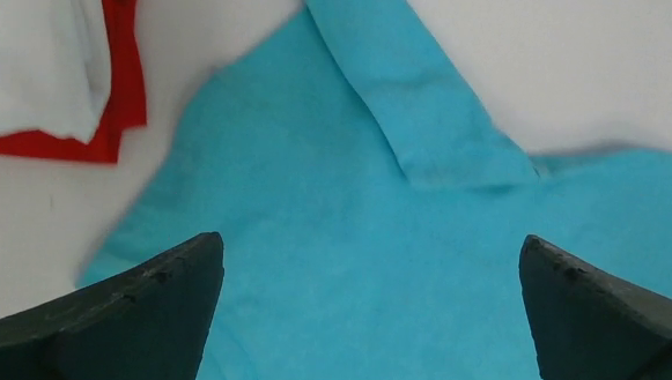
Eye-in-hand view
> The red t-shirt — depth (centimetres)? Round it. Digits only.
27
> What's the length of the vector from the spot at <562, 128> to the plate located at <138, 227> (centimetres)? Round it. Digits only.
no plate in this image
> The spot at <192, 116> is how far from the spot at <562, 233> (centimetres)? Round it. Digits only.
25
